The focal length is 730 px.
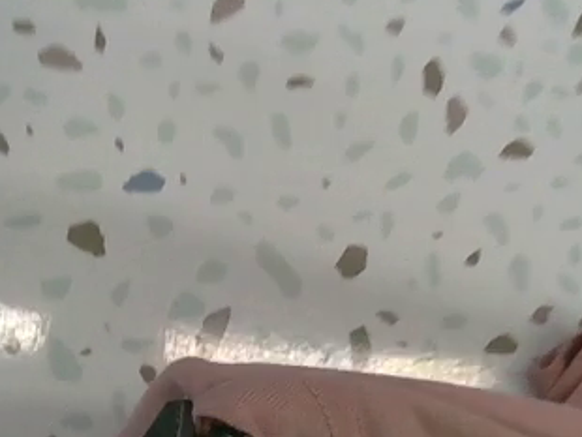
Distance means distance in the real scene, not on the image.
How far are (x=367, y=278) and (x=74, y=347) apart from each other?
0.15m

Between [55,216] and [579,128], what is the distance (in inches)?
11.36

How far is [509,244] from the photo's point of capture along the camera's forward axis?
39.8cm

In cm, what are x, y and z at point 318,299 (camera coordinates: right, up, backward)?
(1.3, -4.0, -36.2)

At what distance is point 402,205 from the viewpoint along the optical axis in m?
0.39

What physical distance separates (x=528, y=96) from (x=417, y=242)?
0.361 ft

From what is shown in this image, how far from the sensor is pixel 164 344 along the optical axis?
13.27 inches

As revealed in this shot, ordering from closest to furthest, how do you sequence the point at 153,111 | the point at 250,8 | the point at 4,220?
the point at 4,220
the point at 153,111
the point at 250,8

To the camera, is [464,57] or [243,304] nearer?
[243,304]

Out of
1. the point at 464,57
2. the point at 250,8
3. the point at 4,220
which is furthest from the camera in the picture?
the point at 464,57

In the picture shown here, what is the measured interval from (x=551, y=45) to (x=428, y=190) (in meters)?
0.12

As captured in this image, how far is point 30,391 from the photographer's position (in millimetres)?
316

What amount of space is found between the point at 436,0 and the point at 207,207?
0.576 ft

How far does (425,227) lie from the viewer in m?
0.39

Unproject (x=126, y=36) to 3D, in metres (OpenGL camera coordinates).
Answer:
(-0.081, 0.089, -0.367)

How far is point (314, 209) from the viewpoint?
1.223 ft

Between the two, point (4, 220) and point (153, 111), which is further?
point (153, 111)

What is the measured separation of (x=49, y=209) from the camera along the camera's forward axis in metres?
0.34

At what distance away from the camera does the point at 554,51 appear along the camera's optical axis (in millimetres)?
432

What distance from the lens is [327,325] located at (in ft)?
1.18

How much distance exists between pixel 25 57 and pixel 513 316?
278 mm

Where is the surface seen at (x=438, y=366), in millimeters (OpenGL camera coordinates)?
(75, -76, -372)

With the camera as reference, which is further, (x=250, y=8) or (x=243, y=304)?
(x=250, y=8)
